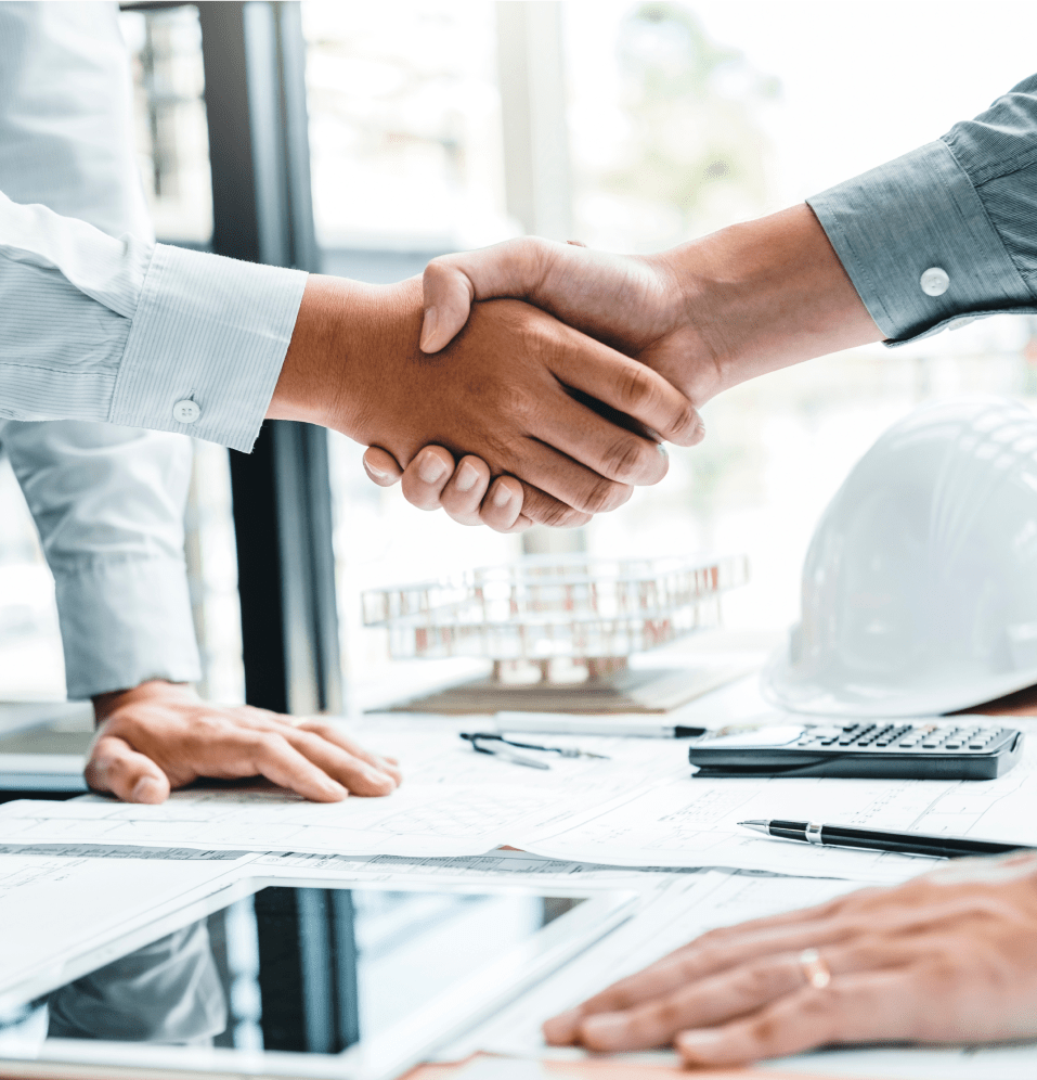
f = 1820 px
Estimate how far from the lens the tablet screen is. I need it in inches. Format: JSON
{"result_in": 24.5}
Looking at this picture, how long is the tablet screen (inches)? Format: JSON
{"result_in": 7.7}
Can I get the width of the white shirt cuff seen at <206, 346> (inches)? Format: JSON
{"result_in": 3.7}
Judging from the image, how far is the black pen seen at <883, 839> from the white shirt cuff seen at <206, 346> (inches)? Format: JSON
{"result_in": 16.3}
What is the length of the black calculator at its widest or tallest, whichever is longer (inches)? Format: JSON
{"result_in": 6.1}
If you measured from the camera, would the white shirt cuff seen at <206, 346> or the black pen seen at <883, 839> be closer? Format: JSON
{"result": "black pen"}
